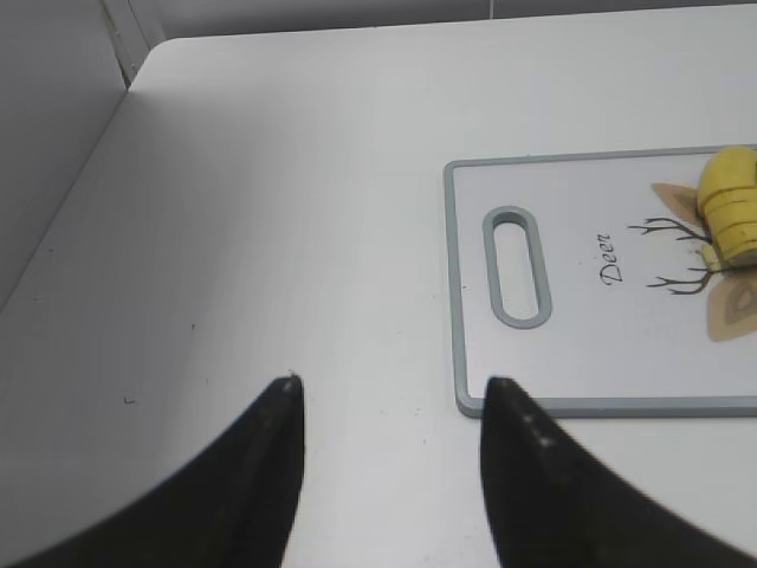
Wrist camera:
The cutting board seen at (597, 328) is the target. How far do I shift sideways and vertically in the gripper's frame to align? It's 13.6 centimetres right and 9.7 centimetres down.
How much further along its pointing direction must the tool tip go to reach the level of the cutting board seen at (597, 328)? 23.6 centimetres more.
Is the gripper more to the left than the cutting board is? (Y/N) Y
